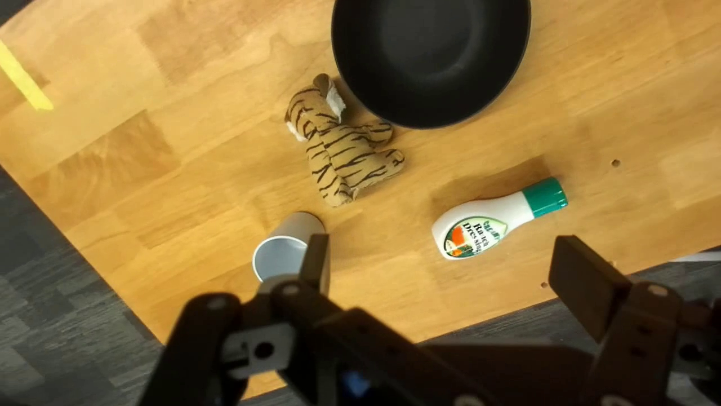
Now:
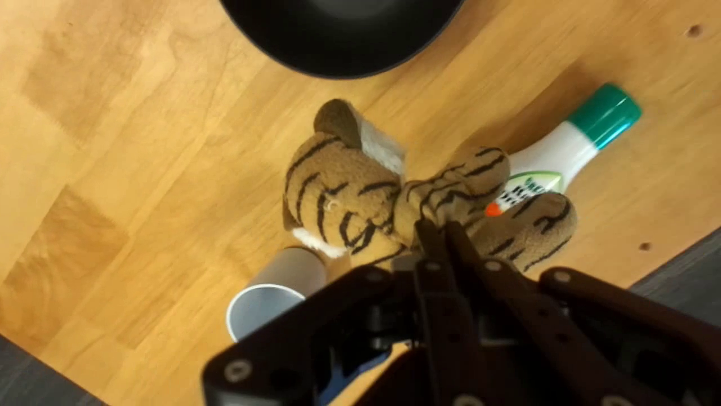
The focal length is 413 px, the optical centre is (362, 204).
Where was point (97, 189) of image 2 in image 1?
[169, 122]
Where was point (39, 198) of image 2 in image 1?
[117, 112]
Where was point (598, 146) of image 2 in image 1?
[535, 215]
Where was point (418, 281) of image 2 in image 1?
on the gripper
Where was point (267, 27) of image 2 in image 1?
[353, 67]
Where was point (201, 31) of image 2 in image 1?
[298, 42]
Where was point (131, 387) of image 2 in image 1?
[133, 276]
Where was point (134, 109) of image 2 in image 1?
[223, 75]
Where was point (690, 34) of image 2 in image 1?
[613, 164]
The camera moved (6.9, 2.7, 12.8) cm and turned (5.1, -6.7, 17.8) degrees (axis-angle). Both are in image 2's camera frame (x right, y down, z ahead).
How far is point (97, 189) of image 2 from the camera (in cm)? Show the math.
Same point in image 1: (169, 122)
Lens distortion: small
Corrected for the turn = (169, 122) rotated by (-5.1, 6.7, -17.8) degrees = (216, 214)
Shift in x = 216 - 97 = 119 px
Pixels from centre = 216 - 362 = -146 px
Depth = (focal length * move right - pixels from centre * move ahead) / shift = (413 * 6.9 - (-146) * 12.8) / 119 = (2849.7 - (-1868.8)) / 119 = 4718.5 / 119 = 39.7 cm
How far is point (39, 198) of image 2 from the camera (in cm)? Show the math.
Same point in image 1: (117, 112)
Lens distortion: small
Corrected for the turn = (117, 112) rotated by (-5.1, 6.7, -17.8) degrees = (170, 220)
Shift in x = 170 - 39 = 131 px
Pixels from centre = 170 - 362 = -192 px
Depth = (focal length * move right - pixels from centre * move ahead) / shift = (413 * 6.9 - (-192) * 12.8) / 131 = (2849.7 - (-2457.6)) / 131 = 5307.3 / 131 = 40.5 cm
